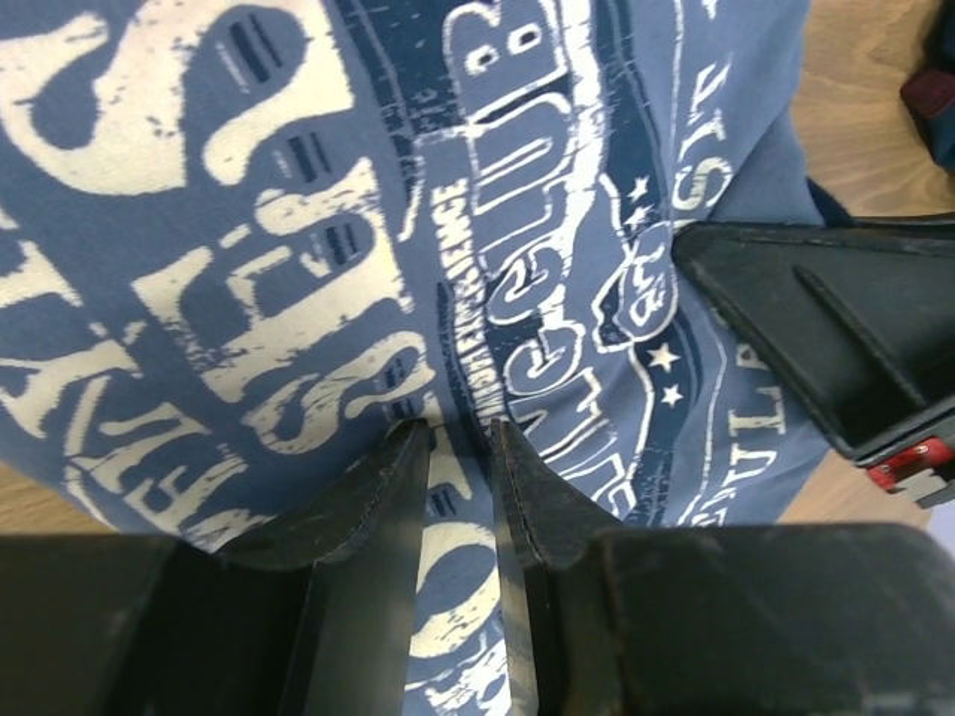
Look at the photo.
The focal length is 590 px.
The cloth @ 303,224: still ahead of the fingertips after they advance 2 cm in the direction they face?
no
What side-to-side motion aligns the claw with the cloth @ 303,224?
0.028 m to the left
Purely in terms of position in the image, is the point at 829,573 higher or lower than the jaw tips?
lower
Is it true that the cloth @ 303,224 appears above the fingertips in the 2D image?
yes
